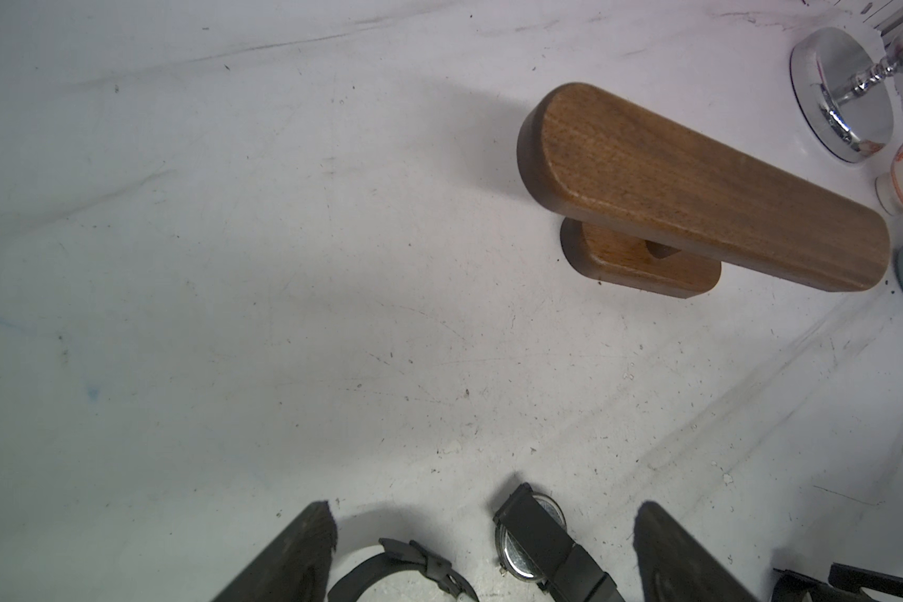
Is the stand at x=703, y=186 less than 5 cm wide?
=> No.
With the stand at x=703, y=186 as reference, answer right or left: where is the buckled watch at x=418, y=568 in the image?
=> Left.
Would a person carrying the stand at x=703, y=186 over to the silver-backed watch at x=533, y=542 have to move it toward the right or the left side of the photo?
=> Left.
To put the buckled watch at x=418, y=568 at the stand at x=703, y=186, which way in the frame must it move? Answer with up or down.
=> Up.
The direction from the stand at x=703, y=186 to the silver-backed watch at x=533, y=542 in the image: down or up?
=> Down.
